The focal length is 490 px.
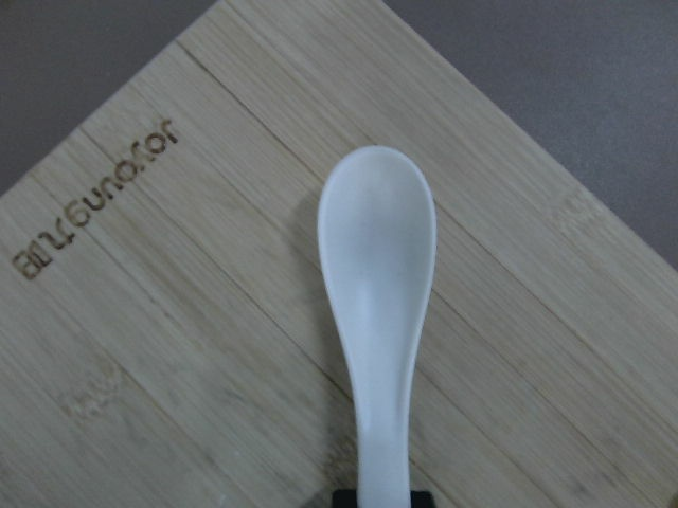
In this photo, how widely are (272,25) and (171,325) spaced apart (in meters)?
0.11

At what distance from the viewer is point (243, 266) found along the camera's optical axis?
166mm

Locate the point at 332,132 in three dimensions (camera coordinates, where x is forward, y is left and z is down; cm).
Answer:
(17.2, 0.3, -4.2)

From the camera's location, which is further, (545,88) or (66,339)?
(545,88)

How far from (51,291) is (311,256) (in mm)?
88

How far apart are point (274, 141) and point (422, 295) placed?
74mm

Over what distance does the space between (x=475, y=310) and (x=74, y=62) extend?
0.17 meters

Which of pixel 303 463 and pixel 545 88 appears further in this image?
pixel 545 88

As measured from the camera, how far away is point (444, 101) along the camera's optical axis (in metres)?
0.17

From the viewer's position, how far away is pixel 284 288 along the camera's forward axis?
0.17 metres

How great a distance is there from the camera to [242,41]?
0.17m

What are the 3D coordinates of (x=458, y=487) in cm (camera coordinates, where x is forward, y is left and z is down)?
(15.9, -3.8, 7.6)

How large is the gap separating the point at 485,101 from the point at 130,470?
0.17 meters

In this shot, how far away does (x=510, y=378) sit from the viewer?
6.43 inches

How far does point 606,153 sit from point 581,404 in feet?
0.31

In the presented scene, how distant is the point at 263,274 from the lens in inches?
6.51

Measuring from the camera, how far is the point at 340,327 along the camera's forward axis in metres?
0.15

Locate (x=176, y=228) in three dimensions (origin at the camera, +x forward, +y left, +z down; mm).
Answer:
(167, 56, -8)

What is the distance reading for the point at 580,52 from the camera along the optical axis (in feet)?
0.63

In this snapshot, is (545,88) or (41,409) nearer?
(41,409)

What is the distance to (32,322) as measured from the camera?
0.16 m
